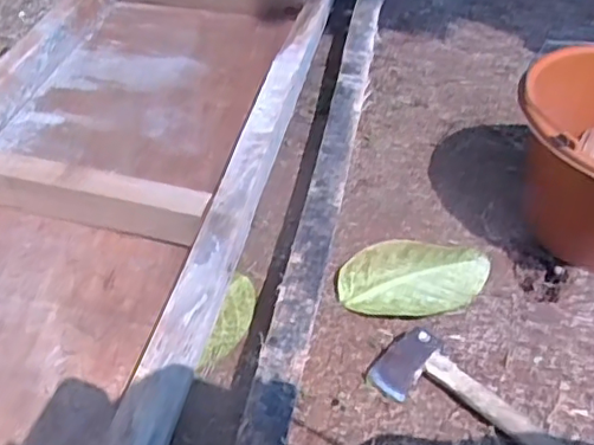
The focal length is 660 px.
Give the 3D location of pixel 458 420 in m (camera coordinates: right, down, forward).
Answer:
(0.143, 0.176, 0.616)

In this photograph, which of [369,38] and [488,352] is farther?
[369,38]

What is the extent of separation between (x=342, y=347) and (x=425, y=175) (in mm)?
286

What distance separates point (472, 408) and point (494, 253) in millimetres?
214

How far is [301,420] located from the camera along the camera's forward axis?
0.603 metres

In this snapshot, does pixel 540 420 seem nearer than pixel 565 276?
Yes

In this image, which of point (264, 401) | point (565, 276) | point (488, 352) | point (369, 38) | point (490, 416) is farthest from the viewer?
point (369, 38)

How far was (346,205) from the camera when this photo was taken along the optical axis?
0.811 m

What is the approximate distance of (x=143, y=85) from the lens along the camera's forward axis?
3.003 feet

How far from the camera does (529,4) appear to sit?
1236 mm

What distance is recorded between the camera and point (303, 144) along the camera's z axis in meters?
0.894

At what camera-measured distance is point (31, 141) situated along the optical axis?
2.705ft

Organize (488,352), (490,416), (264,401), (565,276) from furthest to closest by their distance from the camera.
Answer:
1. (565,276)
2. (488,352)
3. (490,416)
4. (264,401)

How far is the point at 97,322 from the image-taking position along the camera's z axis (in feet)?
2.098

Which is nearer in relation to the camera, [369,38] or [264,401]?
[264,401]

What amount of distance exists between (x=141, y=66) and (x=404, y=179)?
16.45 inches

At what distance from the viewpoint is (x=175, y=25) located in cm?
103.0

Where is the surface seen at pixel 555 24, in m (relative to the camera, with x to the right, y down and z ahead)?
(0.463, -0.357, 1.206)

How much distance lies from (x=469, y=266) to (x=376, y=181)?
0.559 feet

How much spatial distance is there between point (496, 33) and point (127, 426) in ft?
3.054

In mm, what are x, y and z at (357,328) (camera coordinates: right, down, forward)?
(61, 107, 683)

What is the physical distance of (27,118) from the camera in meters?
0.858

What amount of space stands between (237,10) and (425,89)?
343mm
